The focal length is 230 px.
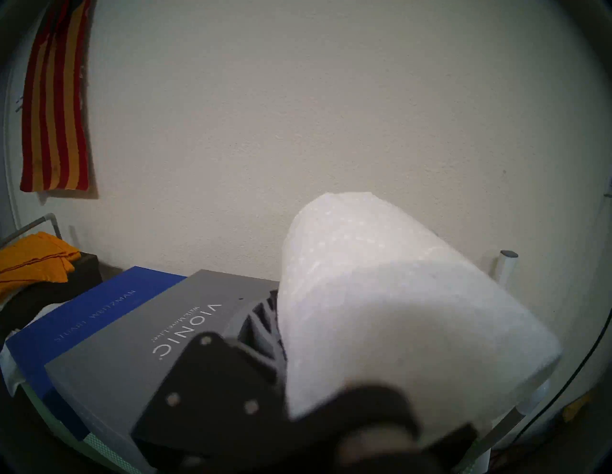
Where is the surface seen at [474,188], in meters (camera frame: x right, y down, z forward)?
(0.279, -0.071, 0.348)

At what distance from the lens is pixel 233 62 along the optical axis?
0.335 metres

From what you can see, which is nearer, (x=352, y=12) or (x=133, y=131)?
(x=352, y=12)

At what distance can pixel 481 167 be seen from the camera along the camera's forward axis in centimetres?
33.5

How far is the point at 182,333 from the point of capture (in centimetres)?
24.1

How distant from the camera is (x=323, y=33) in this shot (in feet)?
0.995

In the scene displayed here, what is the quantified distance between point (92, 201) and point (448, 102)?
2.452ft

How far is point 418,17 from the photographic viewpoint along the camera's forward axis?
27.2cm

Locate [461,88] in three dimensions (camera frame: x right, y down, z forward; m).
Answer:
(0.236, -0.214, 0.300)

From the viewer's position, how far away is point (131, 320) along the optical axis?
0.250m

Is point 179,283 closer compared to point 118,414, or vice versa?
point 118,414

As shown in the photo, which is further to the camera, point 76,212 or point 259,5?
point 76,212

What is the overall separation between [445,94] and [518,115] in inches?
5.12

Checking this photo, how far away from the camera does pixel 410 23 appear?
0.911 ft

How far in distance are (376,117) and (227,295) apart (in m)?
0.342

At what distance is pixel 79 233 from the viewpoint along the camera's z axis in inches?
20.74

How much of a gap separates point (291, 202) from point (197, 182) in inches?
7.09

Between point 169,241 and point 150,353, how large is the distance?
0.320 m

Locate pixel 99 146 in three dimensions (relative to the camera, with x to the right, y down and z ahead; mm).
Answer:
(-433, -182, 424)

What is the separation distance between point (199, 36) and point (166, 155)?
0.705 feet

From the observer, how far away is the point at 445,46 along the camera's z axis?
0.923ft

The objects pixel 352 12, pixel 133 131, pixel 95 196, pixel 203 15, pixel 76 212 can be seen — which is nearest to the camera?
pixel 352 12

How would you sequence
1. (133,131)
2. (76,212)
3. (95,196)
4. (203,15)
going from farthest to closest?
(76,212), (95,196), (133,131), (203,15)
